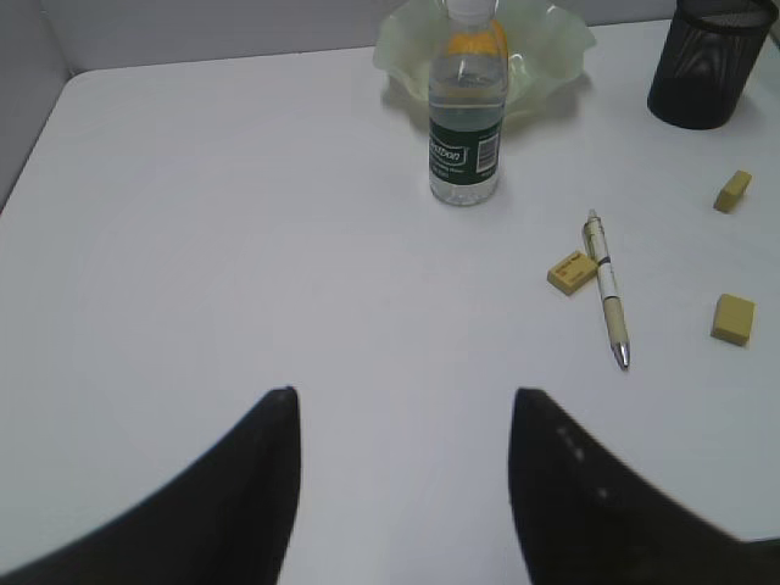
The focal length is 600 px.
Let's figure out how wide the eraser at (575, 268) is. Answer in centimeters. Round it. 2 cm.
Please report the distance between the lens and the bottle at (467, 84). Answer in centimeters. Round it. 43 cm.
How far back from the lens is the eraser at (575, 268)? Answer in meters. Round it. 0.44 m.
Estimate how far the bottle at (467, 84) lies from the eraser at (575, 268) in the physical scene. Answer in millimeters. 156 mm.
